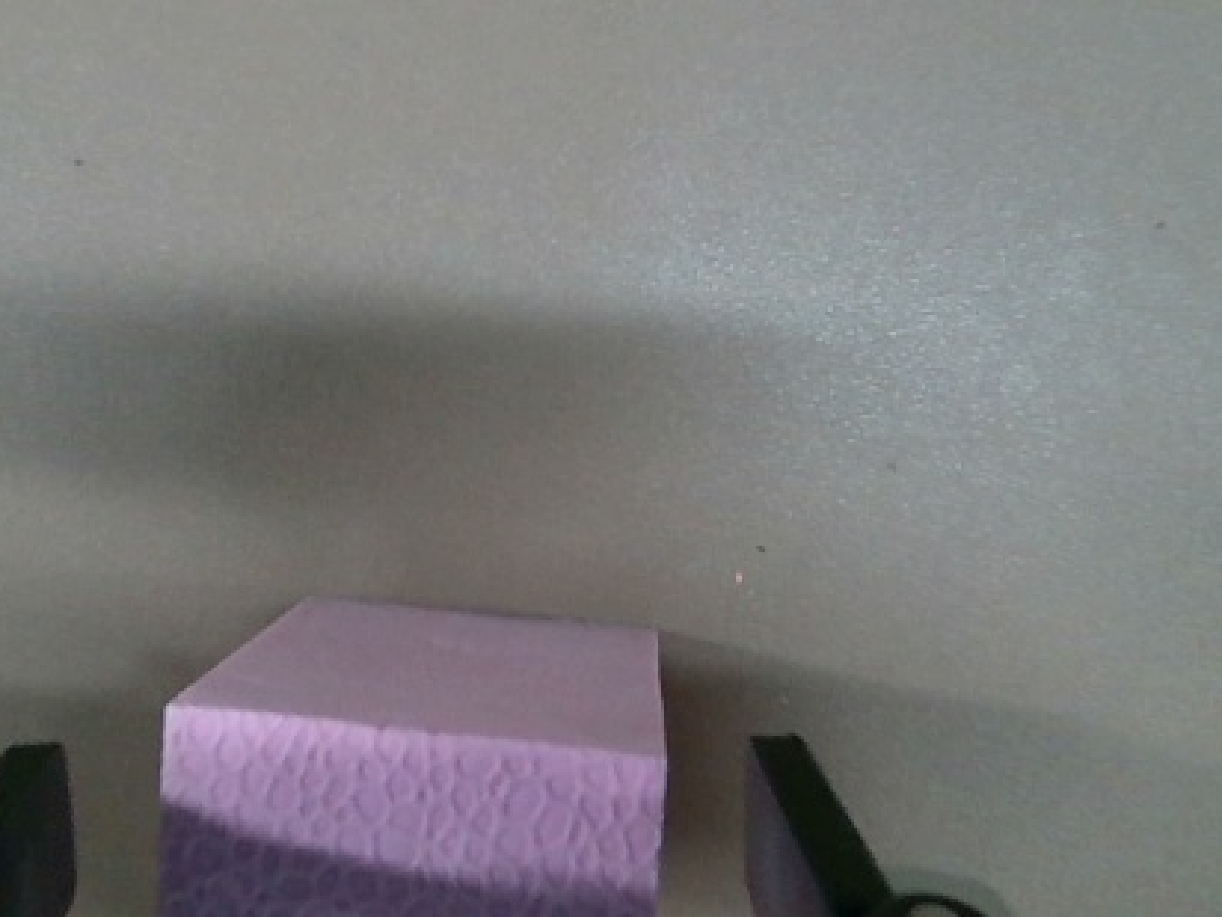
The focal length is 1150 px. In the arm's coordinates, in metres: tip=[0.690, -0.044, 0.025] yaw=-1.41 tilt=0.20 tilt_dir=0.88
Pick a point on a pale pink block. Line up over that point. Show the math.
Pale pink block: pixel (413, 820)
Going straight down, the gripper lands at: (411, 755)
Gap right in the image: about 0.006 m
Gap up in the image: about 0.002 m
Image right, in the arm's axes = (cos(yaw), sin(yaw)) = (cos(-1.41), sin(-1.41)) = (0.160, -0.987)
Image up, in the arm's axes = (-sin(yaw), cos(yaw)) = (0.987, 0.160)
Move = gap right * image right + gap up * image up = 0.006 * (0.160, -0.987) + 0.002 * (0.987, 0.160) = (0.003, -0.006) m
New position = tip + move = (0.690, -0.044) + (0.003, -0.006) = (0.693, -0.050) m
Distance to move = sqrt(0.003^2 + (-0.006)^2) = 0.007 m
Lined up already (within 0.02 m)? 0.007 < 0.02, so yes
